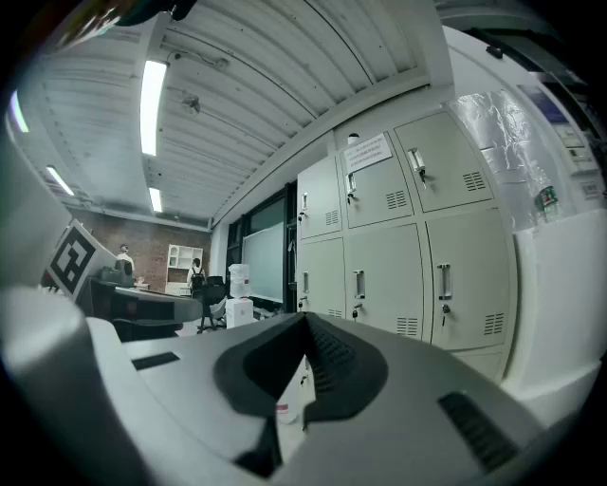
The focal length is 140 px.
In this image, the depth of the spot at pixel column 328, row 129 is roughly 1340 millimeters.
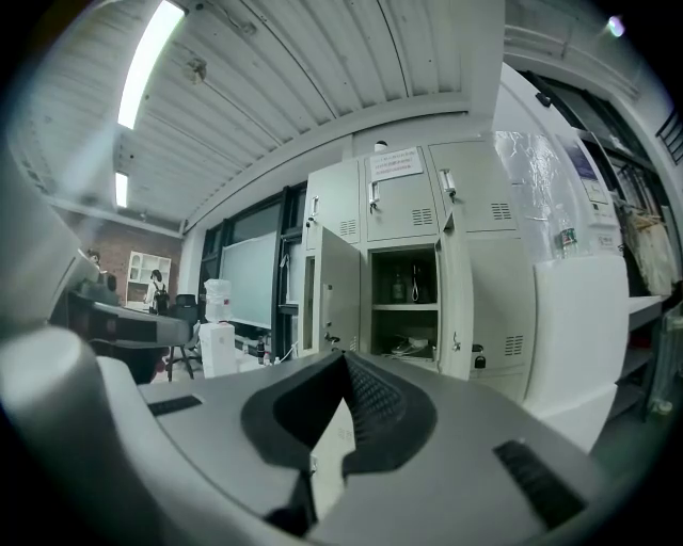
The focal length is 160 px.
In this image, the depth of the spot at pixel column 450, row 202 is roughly 489 millimeters.
